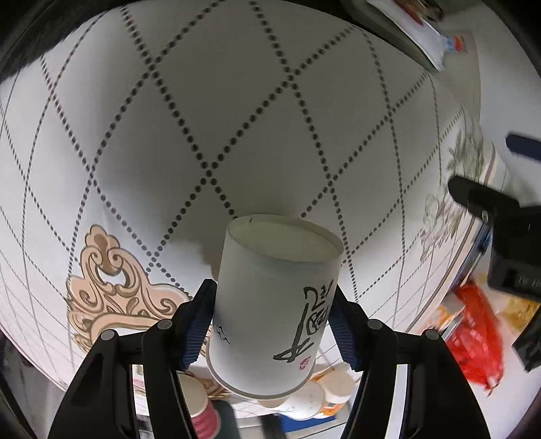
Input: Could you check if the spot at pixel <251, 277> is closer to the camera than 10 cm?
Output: yes
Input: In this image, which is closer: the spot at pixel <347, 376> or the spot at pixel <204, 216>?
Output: the spot at pixel <204, 216>
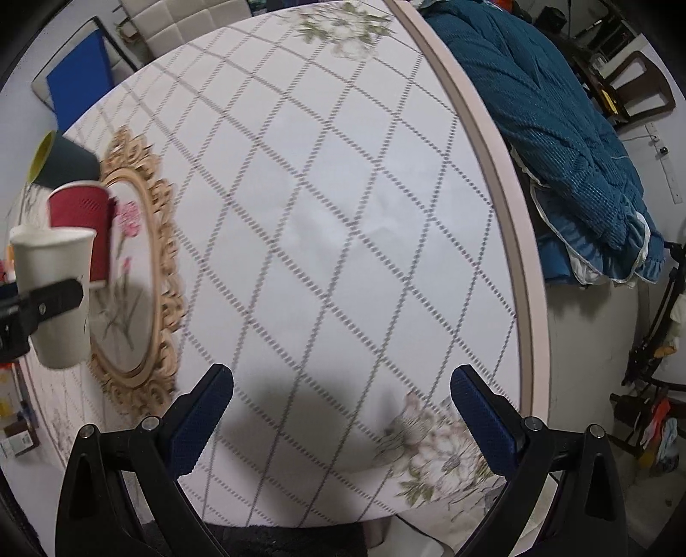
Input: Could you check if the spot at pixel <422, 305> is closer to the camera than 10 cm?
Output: no
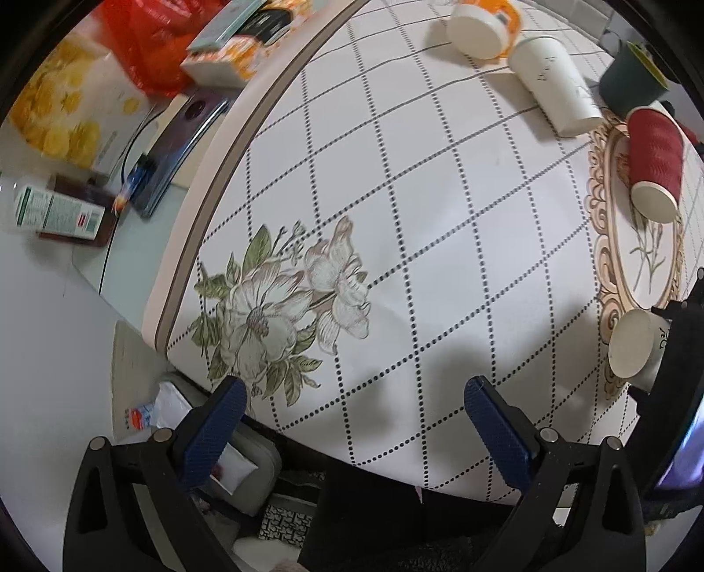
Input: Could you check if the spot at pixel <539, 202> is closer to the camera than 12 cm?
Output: no
